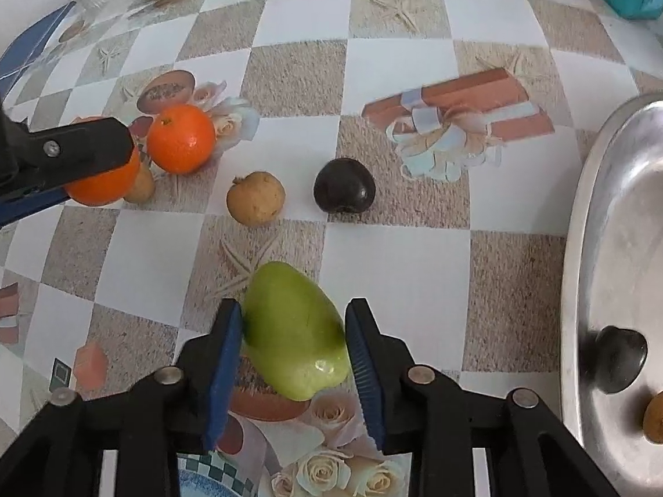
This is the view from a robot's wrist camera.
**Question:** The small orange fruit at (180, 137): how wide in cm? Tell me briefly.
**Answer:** Probably around 3.7 centimetres.

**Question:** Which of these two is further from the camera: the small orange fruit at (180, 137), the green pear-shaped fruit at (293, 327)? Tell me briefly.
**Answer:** The small orange fruit.

